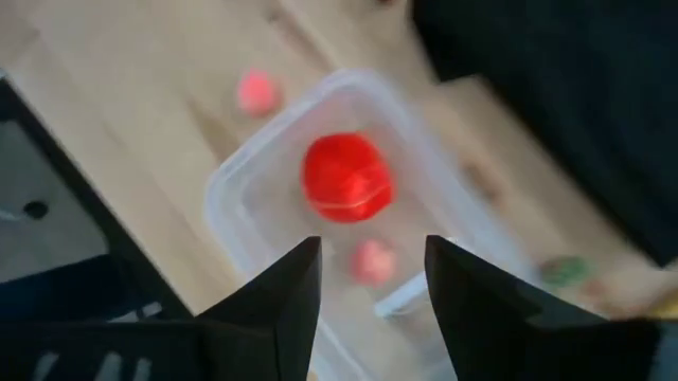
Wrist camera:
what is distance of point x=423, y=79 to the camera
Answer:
Approx. 24 centimeters.
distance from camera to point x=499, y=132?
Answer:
Approx. 23 centimeters.
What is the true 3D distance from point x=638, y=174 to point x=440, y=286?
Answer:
Approx. 20 centimeters.
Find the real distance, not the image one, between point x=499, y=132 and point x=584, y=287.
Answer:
Approx. 12 centimeters.
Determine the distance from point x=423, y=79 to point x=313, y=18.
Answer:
Approx. 9 centimeters.
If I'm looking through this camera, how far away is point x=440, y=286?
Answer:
Approx. 9 centimeters.
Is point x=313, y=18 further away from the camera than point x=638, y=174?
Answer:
Yes.
